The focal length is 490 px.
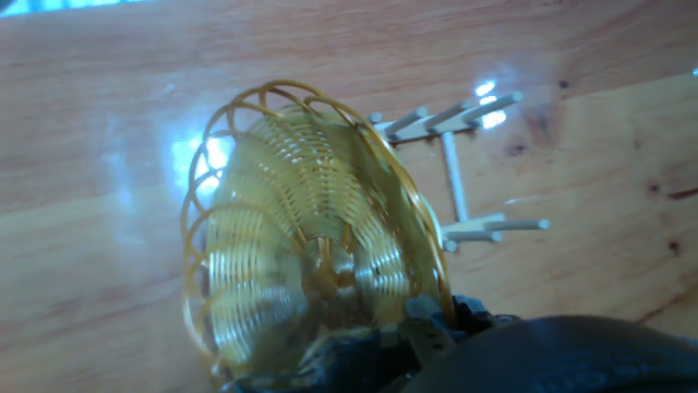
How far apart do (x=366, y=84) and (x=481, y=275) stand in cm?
23.1

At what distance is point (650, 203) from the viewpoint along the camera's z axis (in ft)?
1.889

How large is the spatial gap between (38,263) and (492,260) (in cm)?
42.4

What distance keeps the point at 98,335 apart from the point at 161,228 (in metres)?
0.103

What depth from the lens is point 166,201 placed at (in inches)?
17.52

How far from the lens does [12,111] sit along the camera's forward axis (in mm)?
419

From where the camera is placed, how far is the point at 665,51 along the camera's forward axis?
58.6cm

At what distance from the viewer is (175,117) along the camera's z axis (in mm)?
451

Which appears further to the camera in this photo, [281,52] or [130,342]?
[281,52]

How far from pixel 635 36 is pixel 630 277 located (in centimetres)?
27.9

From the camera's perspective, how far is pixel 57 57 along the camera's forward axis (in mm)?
430

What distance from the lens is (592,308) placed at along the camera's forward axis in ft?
1.810

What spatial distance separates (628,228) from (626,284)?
63mm

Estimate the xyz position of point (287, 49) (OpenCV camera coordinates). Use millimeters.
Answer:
(-67, -145, 479)

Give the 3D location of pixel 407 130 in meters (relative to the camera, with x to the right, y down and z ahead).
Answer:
(0.050, -0.068, 0.487)

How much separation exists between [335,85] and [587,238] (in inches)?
12.82

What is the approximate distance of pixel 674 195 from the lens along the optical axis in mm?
585

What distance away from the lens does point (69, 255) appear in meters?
0.419

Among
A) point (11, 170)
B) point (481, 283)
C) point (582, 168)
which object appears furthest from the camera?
point (582, 168)

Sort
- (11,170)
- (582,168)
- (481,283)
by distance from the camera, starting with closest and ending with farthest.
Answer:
1. (11,170)
2. (481,283)
3. (582,168)

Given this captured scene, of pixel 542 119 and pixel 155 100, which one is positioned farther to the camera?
pixel 542 119

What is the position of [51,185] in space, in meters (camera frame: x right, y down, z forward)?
(-0.258, -0.013, 0.420)

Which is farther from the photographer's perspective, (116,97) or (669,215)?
(669,215)
